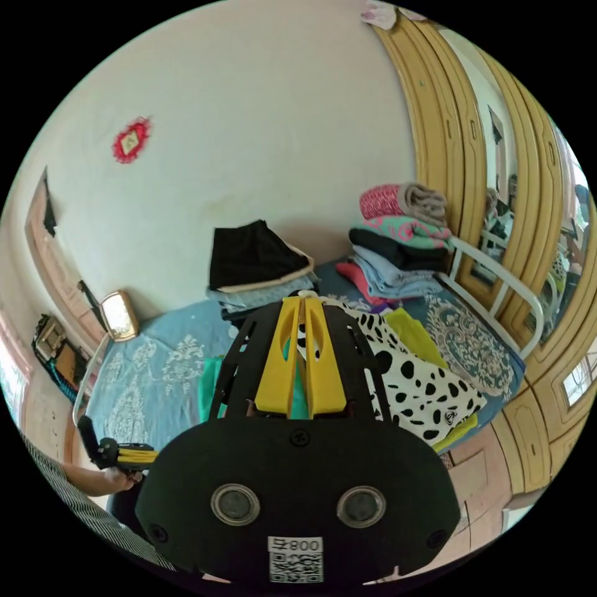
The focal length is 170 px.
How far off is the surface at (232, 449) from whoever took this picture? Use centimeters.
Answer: 3.9 centimeters
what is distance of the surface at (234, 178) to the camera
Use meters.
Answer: 0.689 meters
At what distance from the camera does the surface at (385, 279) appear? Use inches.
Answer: 25.3 inches
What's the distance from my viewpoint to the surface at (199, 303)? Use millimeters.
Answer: 984 millimeters
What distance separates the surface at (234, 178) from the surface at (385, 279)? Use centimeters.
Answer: 84.7 centimeters
